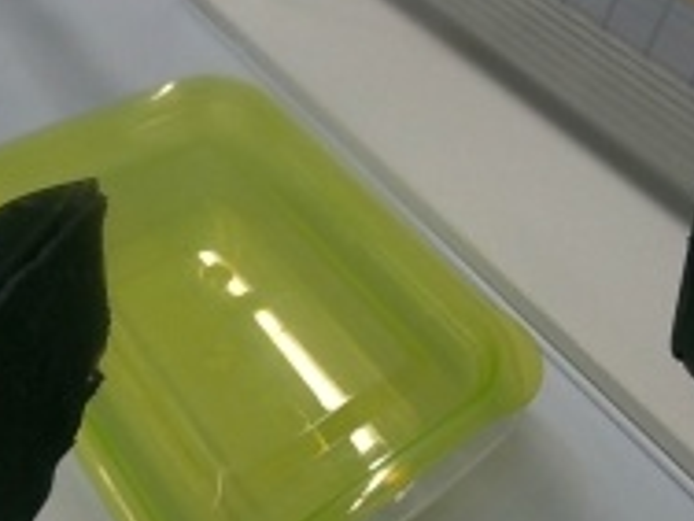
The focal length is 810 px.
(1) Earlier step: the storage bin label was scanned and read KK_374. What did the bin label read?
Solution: KK_374
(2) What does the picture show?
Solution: A shiny, see-through yellow-green container sits on a pale surface, with dark gripper fingers at the left and right edges.
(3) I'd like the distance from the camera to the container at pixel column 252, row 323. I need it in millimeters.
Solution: Depth: 267 mm.
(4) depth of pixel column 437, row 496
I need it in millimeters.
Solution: Around 239 mm.
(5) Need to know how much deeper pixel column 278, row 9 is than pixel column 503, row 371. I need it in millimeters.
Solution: Just about 156 mm.
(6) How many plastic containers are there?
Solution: There is one plastic container.
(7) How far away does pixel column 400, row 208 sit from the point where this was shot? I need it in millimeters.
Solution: Around 307 mm.
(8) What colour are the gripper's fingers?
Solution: Black
